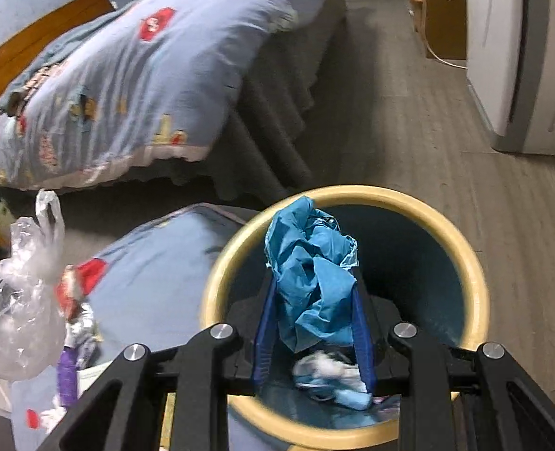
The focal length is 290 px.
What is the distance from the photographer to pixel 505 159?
56.8 centimetres

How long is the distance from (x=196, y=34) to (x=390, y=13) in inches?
78.95

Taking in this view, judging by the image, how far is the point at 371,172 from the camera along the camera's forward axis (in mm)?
679

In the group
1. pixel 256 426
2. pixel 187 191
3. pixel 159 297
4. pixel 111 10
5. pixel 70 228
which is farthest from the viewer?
pixel 111 10

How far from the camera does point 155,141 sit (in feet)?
1.188

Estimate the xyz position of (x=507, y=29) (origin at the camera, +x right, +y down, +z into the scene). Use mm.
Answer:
(475, -414, 360)

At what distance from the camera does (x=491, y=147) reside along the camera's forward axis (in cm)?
60.3

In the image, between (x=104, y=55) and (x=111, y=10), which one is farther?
(x=111, y=10)

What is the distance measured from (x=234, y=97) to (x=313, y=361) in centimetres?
36.9

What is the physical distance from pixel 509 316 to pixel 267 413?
1.484 feet

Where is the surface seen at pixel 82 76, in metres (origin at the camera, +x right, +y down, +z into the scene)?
(-0.479, -0.336, 0.506)

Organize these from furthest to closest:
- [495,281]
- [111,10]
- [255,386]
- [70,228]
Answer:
[111,10] → [70,228] → [495,281] → [255,386]

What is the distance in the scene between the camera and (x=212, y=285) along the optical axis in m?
0.286

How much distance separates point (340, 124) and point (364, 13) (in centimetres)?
156.4

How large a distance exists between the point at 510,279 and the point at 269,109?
55.2cm

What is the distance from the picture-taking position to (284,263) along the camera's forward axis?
0.118 meters

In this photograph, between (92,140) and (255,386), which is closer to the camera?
(255,386)

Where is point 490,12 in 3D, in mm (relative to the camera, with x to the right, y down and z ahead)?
(497, -513, 410)

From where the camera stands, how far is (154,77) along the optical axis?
0.348m

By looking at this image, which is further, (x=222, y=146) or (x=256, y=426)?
(x=222, y=146)

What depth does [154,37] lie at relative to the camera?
374 millimetres

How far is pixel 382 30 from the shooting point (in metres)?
1.335

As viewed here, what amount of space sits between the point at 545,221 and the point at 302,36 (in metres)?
0.786
